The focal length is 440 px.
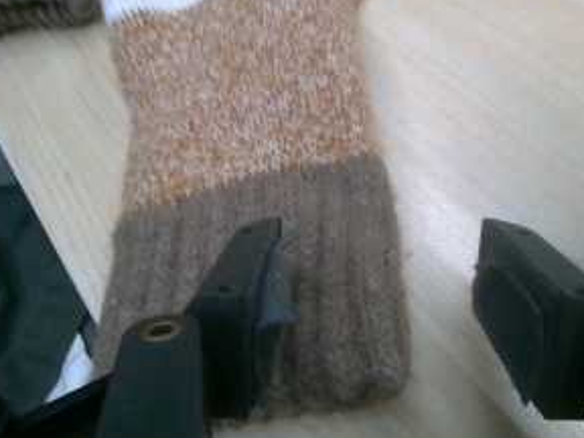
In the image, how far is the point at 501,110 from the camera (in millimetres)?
133

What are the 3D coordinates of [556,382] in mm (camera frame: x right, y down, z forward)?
(42, 26, 65)

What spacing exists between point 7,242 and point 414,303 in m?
0.262

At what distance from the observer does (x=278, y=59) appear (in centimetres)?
15.6

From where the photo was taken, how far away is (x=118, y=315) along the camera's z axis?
12.5 cm

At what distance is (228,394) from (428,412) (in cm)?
6.1

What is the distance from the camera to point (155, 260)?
13.3 centimetres

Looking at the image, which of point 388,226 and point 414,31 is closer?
point 388,226

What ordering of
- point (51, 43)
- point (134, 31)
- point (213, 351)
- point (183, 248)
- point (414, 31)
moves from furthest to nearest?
point (51, 43), point (134, 31), point (414, 31), point (183, 248), point (213, 351)

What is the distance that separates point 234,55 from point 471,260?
10.9cm

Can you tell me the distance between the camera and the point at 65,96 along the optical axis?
7.39 inches

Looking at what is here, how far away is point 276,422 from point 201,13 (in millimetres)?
150

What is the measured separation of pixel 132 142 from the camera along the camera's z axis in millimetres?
159

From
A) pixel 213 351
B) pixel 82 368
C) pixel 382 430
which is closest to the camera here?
pixel 213 351

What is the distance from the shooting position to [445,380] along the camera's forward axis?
10.9 cm

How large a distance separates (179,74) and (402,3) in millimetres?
87

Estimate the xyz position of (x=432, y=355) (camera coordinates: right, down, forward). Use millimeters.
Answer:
(37, 36, 112)

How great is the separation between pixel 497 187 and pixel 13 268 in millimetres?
270

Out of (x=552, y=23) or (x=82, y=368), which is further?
(x=82, y=368)

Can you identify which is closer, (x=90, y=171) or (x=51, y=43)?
(x=90, y=171)

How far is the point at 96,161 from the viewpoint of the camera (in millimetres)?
170

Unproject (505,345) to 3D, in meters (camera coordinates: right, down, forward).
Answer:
(0.040, 0.023, 0.077)

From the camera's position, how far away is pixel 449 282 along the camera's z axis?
118 mm
